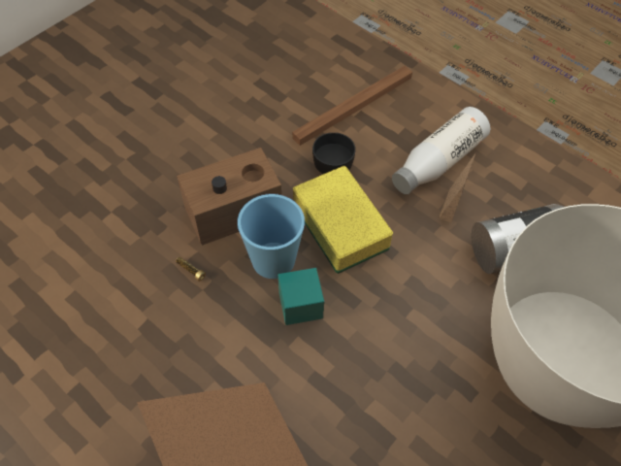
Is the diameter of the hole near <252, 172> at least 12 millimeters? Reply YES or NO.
YES
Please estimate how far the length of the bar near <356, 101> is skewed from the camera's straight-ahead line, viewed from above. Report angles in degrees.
50
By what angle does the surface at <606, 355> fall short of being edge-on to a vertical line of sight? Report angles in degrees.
90
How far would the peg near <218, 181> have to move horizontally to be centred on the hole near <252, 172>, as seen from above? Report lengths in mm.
42
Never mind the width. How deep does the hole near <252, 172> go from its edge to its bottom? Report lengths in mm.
12
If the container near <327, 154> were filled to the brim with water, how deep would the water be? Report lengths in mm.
18
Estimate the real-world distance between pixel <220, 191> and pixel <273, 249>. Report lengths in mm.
102
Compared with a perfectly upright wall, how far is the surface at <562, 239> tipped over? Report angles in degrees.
8
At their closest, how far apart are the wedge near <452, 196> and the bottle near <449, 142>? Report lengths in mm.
17
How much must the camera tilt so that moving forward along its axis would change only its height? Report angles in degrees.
33
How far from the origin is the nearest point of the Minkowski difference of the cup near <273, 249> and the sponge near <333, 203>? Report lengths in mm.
25
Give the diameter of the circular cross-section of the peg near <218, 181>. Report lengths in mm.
16
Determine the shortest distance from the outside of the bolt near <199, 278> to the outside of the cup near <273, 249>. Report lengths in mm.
52
